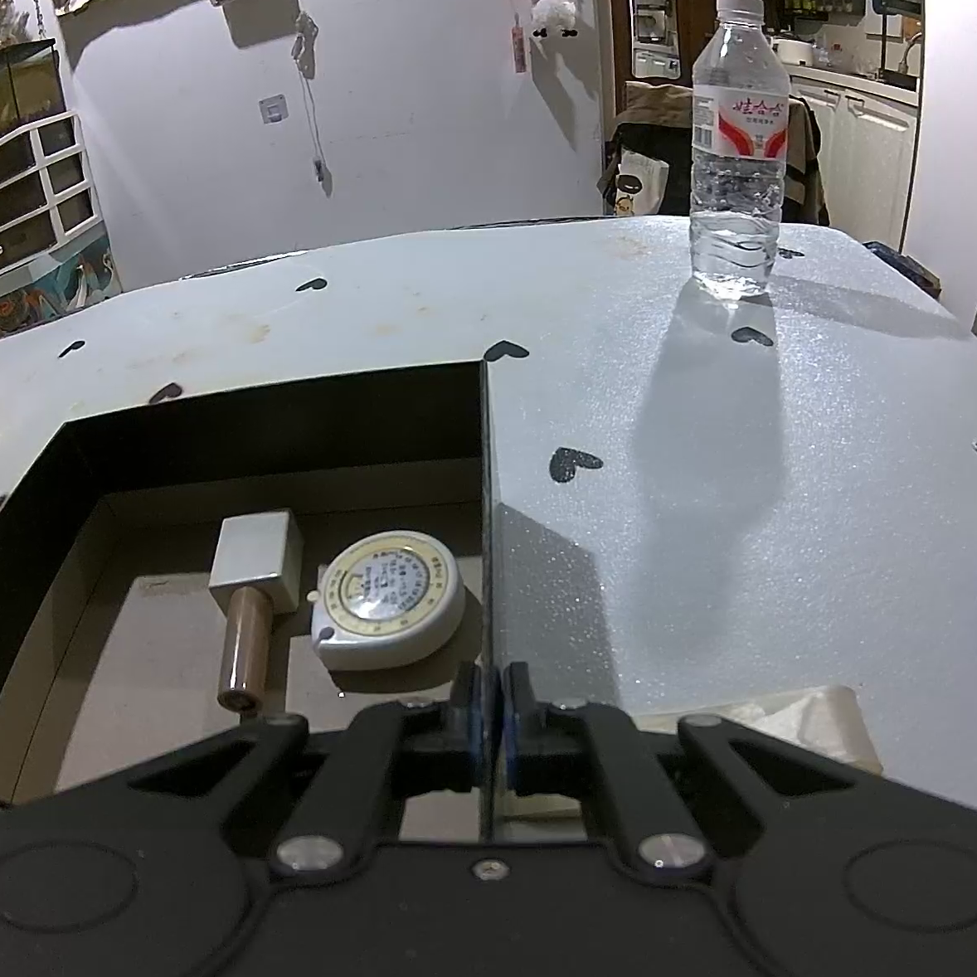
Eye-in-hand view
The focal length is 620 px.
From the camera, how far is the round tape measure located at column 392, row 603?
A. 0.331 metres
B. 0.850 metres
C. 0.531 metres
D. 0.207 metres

D.

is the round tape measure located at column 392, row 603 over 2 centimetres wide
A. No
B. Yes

B.

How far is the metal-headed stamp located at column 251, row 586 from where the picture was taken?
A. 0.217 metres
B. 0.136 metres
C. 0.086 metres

A.

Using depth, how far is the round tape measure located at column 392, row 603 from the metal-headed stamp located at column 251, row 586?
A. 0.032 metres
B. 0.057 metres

B.

